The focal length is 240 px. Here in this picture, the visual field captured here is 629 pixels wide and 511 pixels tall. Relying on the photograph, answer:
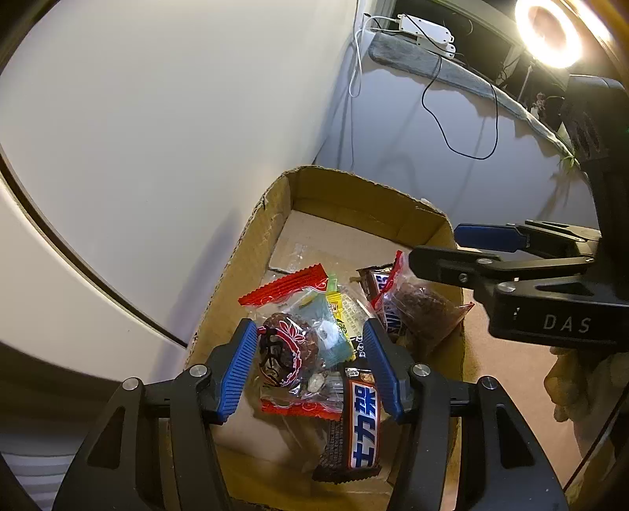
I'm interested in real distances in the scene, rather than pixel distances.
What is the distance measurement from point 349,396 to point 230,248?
0.576ft

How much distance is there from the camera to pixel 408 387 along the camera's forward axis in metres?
0.068

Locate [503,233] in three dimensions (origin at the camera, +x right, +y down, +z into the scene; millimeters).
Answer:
(141, -20, 132)

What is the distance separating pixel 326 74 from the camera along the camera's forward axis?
0.320 meters

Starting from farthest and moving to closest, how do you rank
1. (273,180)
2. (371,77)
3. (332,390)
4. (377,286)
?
(371,77) > (273,180) > (377,286) > (332,390)

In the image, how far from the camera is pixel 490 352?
0.661 ft

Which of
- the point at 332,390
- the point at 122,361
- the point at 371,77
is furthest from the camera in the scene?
the point at 371,77

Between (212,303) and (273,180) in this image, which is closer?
(212,303)

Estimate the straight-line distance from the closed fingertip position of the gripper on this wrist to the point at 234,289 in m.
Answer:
0.060

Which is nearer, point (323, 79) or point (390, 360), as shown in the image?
point (390, 360)

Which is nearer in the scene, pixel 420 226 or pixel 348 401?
pixel 348 401

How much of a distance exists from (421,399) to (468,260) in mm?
70

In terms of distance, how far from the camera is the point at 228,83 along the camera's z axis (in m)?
0.114

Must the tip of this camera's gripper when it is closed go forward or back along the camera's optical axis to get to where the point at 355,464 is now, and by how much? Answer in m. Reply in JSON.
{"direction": "back", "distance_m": 0.038}

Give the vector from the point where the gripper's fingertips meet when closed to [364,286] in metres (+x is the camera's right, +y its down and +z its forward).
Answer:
(0.048, -0.013, 0.075)

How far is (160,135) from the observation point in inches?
3.33

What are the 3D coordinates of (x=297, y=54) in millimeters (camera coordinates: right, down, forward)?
(-13, -214, 180)

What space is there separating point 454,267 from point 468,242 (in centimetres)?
8.1

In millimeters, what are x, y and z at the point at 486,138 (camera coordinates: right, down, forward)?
(458, -318, 437)

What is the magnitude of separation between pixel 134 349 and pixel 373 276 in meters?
0.184

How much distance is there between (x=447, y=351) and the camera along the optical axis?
0.494 feet

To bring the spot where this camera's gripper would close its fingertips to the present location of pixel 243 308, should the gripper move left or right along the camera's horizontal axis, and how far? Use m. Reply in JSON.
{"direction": "left", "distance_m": 0.051}

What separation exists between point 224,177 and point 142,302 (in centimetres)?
10.8

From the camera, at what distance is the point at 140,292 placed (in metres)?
0.108

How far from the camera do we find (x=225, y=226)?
0.663 feet

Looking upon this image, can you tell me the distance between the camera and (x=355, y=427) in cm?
10.4
